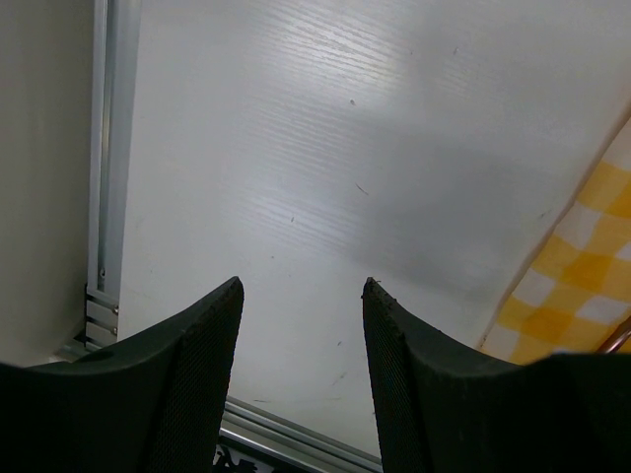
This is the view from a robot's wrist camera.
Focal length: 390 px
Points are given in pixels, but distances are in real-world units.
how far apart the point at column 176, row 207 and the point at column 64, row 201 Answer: about 10.7 centimeters
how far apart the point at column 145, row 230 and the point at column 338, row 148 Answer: about 17.6 centimeters
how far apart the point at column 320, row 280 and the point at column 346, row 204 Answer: about 6.6 centimeters
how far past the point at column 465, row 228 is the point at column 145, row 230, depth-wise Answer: about 6.1 centimeters
